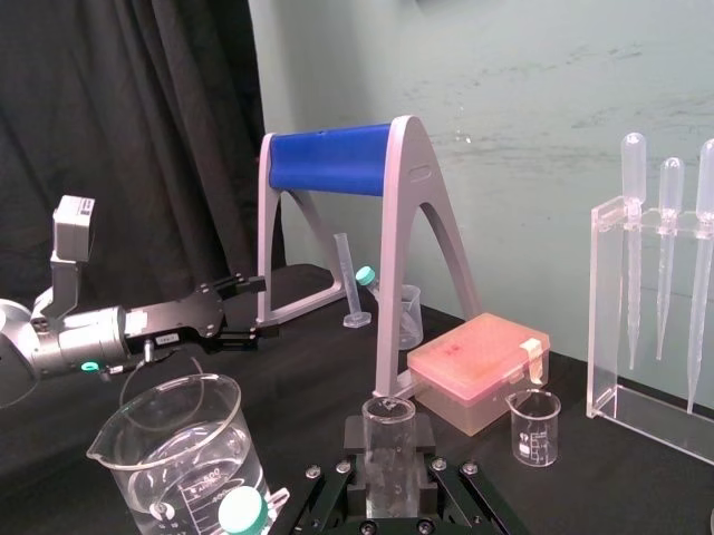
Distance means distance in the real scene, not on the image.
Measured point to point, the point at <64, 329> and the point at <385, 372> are 0.310 metres apart.
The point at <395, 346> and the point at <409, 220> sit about 0.124 metres from each other.
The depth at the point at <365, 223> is 1.167 metres.
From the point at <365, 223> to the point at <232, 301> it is 0.484 metres.
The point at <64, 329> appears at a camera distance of 0.412 metres.
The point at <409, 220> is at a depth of 0.413 metres.
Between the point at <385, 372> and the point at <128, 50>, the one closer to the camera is the point at <385, 372>.
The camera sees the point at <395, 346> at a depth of 0.434 metres.
